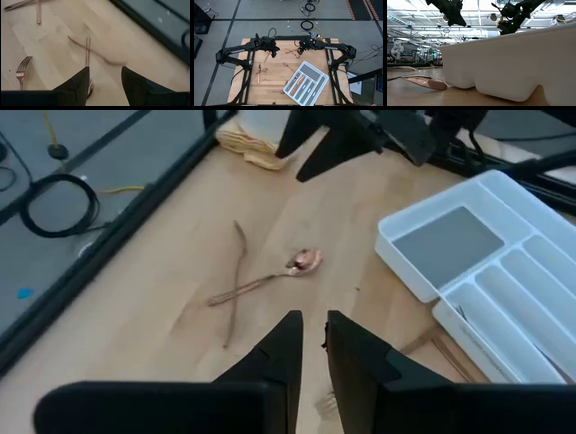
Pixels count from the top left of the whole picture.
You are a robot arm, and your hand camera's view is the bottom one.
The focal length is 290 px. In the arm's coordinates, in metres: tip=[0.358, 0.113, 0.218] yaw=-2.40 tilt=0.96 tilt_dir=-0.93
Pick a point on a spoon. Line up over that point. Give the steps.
Spoon: at (306, 262)
Going straight down, the gripper lands at: (270, 419)
Gap right in the image ≈ 0.038 m
Gap up in the image ≈ 0.189 m
Image right, in the arm's axes = (cos(yaw), sin(yaw)) = (cos(-2.40), sin(-2.40)) = (-0.737, -0.675)
Image up, in the arm's axes = (-sin(yaw), cos(yaw)) = (0.675, -0.737)
Move = gap right · image right + gap up · image up = 0.038 · (-0.737, -0.675) + 0.189 · (0.675, -0.737) = (0.100, -0.165) m
Goal = tip + move = (0.358, 0.113) + (0.100, -0.165) = (0.458, -0.052) m
Distance to move = √(0.100² + (-0.165)²) = 0.193 m
Lined up to begin with (within 0.02 m)? 0.193 ≥ 0.02, so no
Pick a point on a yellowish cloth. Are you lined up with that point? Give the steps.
Yellowish cloth: at (256, 138)
Going straight down, the gripper lands at: (270, 419)
Gap right in the image ≈ -0.043 m
Gap up in the image ≈ 0.404 m
Image right, in the arm's axes = (cos(yaw), sin(yaw)) = (cos(-2.40), sin(-2.40)) = (-0.737, -0.675)
Image up, in the arm's axes = (-sin(yaw), cos(yaw)) = (0.675, -0.737)
Move = gap right · image right + gap up · image up = -0.043 · (-0.737, -0.675) + 0.404 · (0.675, -0.737) = (0.304, -0.269) m
Goal = tip + move = (0.358, 0.113) + (0.304, -0.269) = (0.662, -0.156) m
Distance to move = √(0.304² + (-0.269)²) = 0.406 m
Lined up (within 0.02 m)? 0.406 ≥ 0.02, so no
